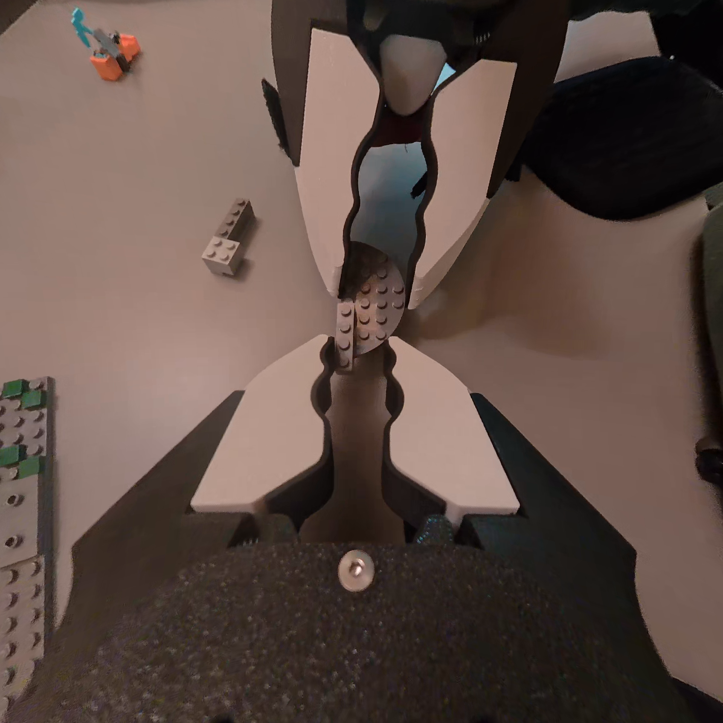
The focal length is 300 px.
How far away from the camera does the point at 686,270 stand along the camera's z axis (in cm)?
19.7

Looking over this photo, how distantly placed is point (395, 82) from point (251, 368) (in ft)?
0.476

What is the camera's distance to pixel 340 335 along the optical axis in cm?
13.8

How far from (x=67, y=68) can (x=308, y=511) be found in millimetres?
383

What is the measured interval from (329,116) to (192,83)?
8.65 inches

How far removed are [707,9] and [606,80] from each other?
0.613 meters

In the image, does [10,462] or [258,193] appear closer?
[10,462]

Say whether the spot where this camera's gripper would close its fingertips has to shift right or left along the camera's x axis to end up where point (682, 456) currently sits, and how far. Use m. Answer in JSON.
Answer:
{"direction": "right", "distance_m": 0.165}

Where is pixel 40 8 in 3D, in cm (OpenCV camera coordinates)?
(-28.1, -30.9, 26.6)

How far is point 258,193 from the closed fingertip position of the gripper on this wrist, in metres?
0.137

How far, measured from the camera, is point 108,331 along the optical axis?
163 mm

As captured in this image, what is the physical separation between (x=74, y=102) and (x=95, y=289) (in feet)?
0.563

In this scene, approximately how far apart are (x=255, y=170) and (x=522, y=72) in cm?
17.1

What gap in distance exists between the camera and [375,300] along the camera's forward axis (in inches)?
5.87

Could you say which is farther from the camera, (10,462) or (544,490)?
(10,462)

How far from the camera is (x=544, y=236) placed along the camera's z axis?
0.202m

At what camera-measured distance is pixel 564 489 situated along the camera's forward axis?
67 mm

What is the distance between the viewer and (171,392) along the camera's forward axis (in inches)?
6.04

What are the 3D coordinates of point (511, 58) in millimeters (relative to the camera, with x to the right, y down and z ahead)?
(51, -102, 102)

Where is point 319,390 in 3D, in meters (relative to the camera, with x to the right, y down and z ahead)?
(-0.014, 0.009, 0.097)

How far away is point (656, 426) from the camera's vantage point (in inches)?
6.28

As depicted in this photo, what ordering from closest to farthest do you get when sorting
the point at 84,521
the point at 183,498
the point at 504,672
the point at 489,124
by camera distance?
the point at 504,672 < the point at 183,498 < the point at 489,124 < the point at 84,521

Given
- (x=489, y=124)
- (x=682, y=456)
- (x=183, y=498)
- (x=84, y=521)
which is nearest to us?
(x=183, y=498)

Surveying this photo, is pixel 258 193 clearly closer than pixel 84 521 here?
No

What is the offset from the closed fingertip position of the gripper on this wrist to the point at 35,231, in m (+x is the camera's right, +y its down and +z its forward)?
(-0.195, -0.069, 0.039)

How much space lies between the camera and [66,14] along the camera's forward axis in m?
0.265

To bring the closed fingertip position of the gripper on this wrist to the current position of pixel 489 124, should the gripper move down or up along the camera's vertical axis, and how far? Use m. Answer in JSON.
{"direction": "up", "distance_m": 0.077}
